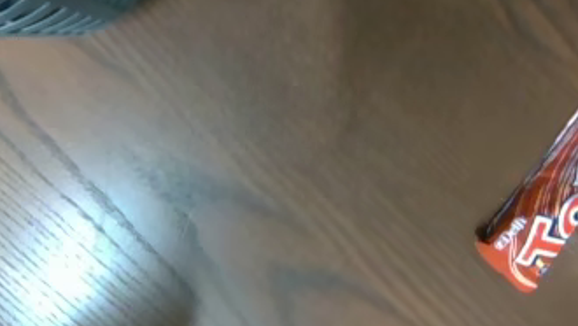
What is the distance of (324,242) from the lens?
374mm

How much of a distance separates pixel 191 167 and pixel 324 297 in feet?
0.402

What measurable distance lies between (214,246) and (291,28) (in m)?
0.147

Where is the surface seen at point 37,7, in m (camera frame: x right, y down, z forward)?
(-0.089, -0.055, 0.196)

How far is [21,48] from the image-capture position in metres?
0.349

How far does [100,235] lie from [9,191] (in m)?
0.066

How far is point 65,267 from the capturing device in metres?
0.365

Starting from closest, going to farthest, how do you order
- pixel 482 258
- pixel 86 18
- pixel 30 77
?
pixel 86 18
pixel 30 77
pixel 482 258

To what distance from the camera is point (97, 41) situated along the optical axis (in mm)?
352

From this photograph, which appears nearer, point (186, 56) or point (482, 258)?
point (186, 56)

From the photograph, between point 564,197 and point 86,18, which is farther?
point 564,197

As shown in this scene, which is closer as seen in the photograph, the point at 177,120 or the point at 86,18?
the point at 86,18

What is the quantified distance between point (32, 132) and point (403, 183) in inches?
9.50

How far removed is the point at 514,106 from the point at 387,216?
106mm

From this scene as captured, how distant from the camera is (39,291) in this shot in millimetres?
366

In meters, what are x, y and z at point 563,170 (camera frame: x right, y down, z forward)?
(0.168, 0.005, 0.362)

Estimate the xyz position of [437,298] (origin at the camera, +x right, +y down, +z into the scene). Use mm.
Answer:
(97, 90, 383)

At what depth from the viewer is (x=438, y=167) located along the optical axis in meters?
0.374

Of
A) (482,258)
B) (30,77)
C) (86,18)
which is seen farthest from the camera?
(482,258)

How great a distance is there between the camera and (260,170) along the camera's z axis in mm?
367

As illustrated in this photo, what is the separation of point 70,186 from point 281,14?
6.83 inches

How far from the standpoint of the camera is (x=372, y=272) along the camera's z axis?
1.241 feet

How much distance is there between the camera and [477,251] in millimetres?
381
